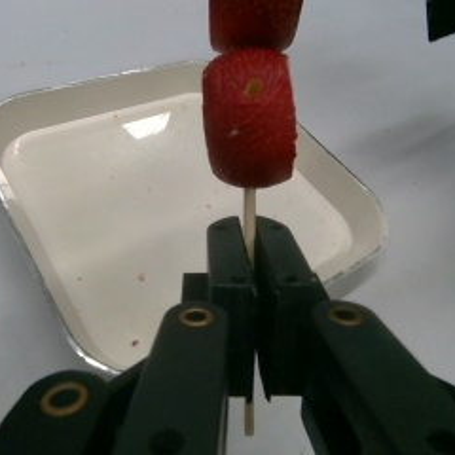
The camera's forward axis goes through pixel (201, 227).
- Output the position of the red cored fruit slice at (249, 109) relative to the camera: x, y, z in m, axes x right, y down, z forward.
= (0.009, -0.022, 0.077)
